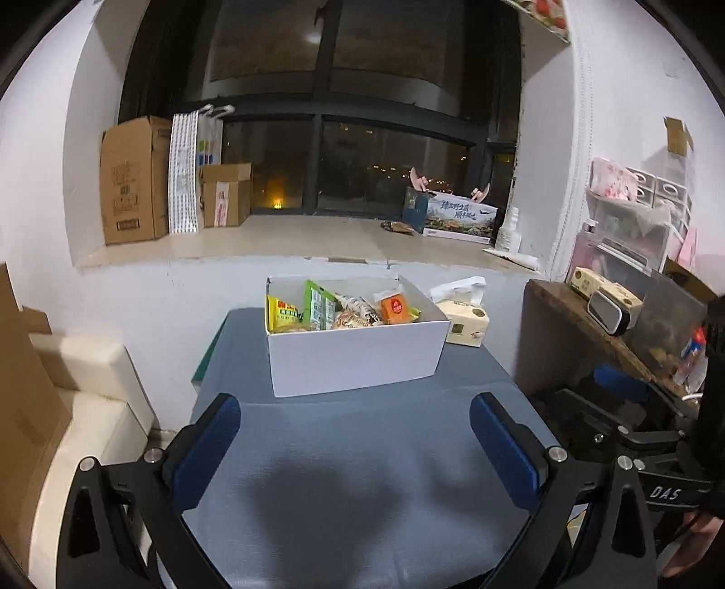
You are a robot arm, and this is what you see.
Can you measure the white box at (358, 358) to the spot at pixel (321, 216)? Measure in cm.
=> 79.9
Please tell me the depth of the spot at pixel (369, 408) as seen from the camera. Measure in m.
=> 0.414
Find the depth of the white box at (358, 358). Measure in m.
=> 0.414
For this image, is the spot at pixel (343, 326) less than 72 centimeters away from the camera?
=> Yes
